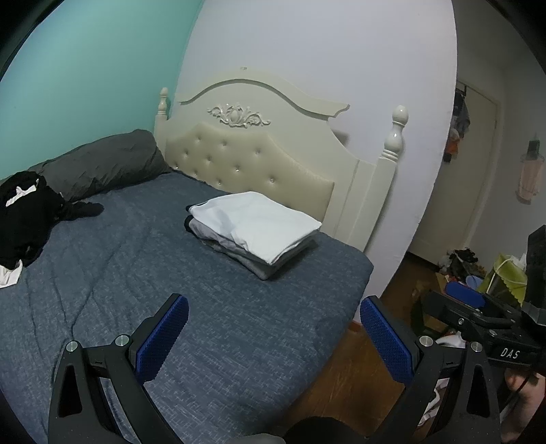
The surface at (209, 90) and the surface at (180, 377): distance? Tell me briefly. Roughly 1181 mm.
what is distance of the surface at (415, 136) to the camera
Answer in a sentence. The camera is 602 mm from the surface at (415, 136).
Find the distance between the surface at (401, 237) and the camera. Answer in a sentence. It's 753 mm away.
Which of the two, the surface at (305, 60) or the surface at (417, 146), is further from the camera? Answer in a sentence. The farther one is the surface at (305, 60).
